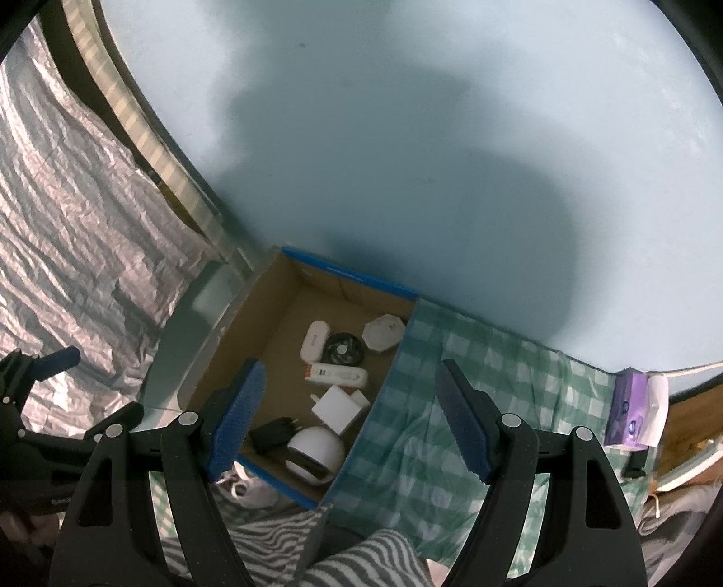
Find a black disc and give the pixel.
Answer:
(344, 349)

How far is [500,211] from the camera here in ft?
0.816

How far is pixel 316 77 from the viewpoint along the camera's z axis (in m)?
0.214

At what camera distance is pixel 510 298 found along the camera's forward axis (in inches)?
14.07

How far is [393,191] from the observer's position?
1.017ft

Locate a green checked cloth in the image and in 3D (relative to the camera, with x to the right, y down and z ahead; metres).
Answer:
(493, 365), at (0.228, 0.115, 0.400)

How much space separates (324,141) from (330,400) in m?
0.315

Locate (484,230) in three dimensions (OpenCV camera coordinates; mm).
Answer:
(149, -74, 285)

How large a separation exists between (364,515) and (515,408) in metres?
0.285

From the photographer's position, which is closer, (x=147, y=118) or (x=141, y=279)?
(x=147, y=118)

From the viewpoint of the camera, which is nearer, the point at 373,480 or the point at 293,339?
the point at 373,480

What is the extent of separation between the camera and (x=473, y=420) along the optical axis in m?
0.076

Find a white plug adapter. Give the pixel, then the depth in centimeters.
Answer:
[339,408], 31.6 centimeters

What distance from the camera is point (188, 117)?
1.149ft

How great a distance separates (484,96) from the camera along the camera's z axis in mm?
158

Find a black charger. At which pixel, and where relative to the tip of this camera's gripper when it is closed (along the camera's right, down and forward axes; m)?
[273,435], offset (-0.120, 0.174, 0.235)

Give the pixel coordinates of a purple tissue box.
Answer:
[633,413]

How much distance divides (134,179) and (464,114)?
574 millimetres

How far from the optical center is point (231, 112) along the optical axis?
1.028ft

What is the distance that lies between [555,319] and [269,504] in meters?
1.025

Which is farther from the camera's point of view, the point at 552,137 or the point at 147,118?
the point at 147,118

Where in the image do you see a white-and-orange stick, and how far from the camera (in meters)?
[336, 375], 0.368 meters

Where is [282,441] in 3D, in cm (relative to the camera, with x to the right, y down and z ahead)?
(-10.4, 21.6, 35.9)
